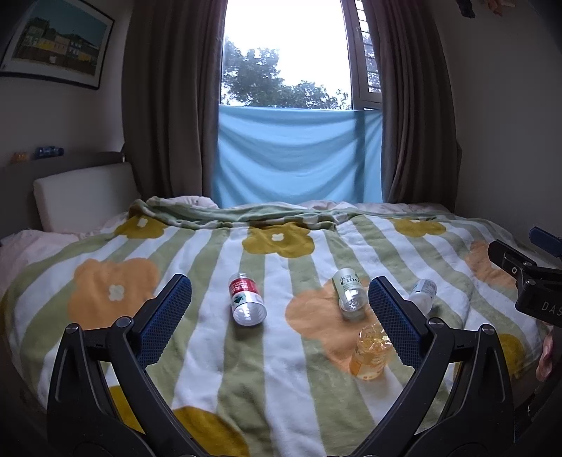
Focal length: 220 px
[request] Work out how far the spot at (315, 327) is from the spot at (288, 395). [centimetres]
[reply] ~16.2 centimetres
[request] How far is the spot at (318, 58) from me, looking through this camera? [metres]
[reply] ~1.137 metres
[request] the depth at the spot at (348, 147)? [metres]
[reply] ~1.284 metres
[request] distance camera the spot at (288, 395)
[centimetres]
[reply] ~22.9 centimetres
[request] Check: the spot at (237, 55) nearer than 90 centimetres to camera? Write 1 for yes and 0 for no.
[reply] 0
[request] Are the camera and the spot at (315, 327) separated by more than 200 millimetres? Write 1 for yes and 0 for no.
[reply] 1
